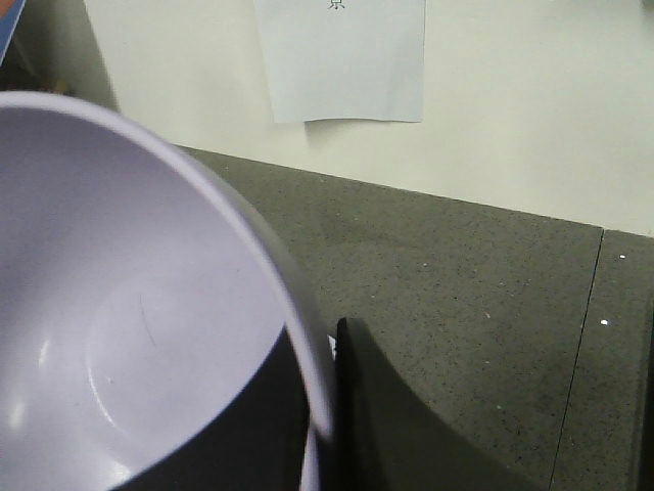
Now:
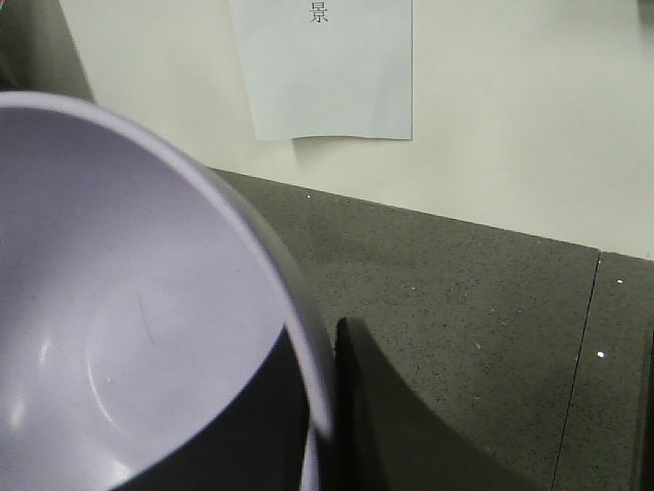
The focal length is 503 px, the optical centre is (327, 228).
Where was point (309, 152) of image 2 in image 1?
[322, 135]
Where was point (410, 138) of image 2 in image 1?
[420, 120]
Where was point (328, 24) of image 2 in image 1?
[345, 10]
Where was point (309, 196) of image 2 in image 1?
[322, 181]
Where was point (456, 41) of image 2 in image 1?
[467, 27]
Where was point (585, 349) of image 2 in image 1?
[589, 317]
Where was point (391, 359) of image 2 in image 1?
[405, 328]
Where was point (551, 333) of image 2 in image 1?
[557, 304]
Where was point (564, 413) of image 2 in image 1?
[570, 375]
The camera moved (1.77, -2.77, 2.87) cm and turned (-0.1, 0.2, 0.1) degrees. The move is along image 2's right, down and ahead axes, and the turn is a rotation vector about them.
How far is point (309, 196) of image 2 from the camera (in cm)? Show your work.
Match in image 1: (322, 181)
Lens distortion: small
Without the rotation = (322, 181) rotated by (0.1, -0.2, -0.1) degrees = (320, 180)
Parallax in y = 180 − 196 = -16 px
Pixels from centre = 180 − 228 = -48 px
Depth = (focal length × move down − pixels from centre × move ahead) ÷ parallax = (503 × (-2.77) − (-48) × 2.87) ÷ (-16) = (-1393.31 − (-137.76)) ÷ (-16) = -1255.55 ÷ (-16) = 78.5 cm
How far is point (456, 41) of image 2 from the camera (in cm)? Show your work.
Match in image 1: (467, 27)
Lens distortion: small
Without the rotation = (467, 27) rotated by (0.1, -0.2, -0.1) degrees = (465, 26)
Parallax in y = 26 − 41 = -15 px
Pixels from centre = 26 − 228 = -202 px
Depth = (focal length × move down − pixels from centre × move ahead) ÷ parallax = (503 × (-2.77) − (-202) × 2.87) ÷ (-15) = (-1393.31 − (-579.74)) ÷ (-15) = -813.57 ÷ (-15) = 54.2 cm
